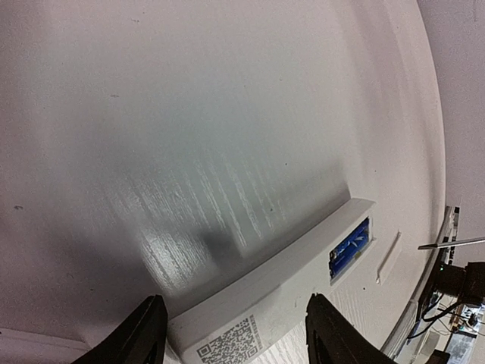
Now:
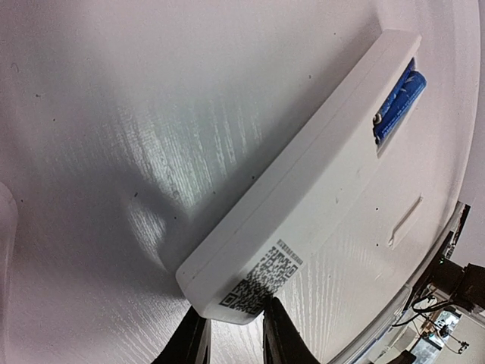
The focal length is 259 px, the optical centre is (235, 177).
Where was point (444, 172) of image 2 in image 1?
[420, 198]
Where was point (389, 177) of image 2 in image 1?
hidden
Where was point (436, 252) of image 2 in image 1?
[435, 262]
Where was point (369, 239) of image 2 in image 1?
[354, 289]
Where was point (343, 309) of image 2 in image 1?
hidden
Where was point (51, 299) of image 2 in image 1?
out of view
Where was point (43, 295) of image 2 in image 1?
out of view
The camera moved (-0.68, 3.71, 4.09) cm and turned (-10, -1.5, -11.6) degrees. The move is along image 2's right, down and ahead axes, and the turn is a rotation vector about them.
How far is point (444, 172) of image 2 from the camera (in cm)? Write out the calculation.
In image 1: (420, 198)
Lens distortion: too large to triangulate
Estimated depth ≈ 25.6 cm
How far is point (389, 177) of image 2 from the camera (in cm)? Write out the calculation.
In image 1: hidden, so can't triangulate
Estimated depth ≈ 15.3 cm
